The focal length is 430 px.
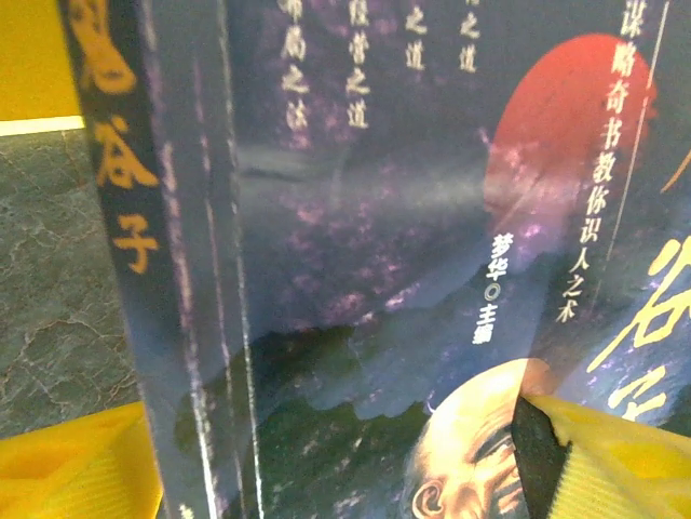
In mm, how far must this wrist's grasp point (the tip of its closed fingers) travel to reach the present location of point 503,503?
49

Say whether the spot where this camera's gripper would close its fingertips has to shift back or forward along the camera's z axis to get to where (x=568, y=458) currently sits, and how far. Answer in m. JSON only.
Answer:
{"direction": "back", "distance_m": 0.023}

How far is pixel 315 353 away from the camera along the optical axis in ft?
0.200

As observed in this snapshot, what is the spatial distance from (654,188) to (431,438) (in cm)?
6.5

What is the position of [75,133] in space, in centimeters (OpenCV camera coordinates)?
(-11.2, -5.3, 17.7)

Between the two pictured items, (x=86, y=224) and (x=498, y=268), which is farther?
(x=86, y=224)

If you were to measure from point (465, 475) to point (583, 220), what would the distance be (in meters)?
0.059

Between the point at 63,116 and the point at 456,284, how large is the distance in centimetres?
17.0

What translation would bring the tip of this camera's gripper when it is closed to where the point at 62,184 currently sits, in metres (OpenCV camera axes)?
(-0.114, -0.065, 0.077)

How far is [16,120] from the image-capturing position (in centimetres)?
15.4

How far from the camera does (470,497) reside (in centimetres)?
9.8

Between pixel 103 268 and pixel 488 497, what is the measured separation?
0.163 meters

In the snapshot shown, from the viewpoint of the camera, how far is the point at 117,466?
7.2cm

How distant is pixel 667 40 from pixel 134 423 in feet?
0.371

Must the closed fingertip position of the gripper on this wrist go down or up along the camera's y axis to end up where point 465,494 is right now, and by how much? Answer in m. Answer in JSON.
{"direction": "down", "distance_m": 0.019}

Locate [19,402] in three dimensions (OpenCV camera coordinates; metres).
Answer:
(-0.113, 0.050, 0.148)

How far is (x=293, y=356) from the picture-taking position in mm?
60

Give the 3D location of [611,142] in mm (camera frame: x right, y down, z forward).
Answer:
(46, -20, 71)

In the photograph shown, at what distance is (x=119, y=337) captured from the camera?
0.575ft

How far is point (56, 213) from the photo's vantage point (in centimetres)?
16.7

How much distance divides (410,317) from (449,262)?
11 mm

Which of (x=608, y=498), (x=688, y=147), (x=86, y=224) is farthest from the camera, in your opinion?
(x=86, y=224)

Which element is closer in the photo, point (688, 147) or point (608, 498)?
point (608, 498)

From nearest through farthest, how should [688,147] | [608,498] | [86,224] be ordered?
[608,498] < [688,147] < [86,224]

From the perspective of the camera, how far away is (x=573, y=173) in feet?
0.230

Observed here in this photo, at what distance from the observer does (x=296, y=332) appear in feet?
0.197

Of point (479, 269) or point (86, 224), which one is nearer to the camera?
point (479, 269)
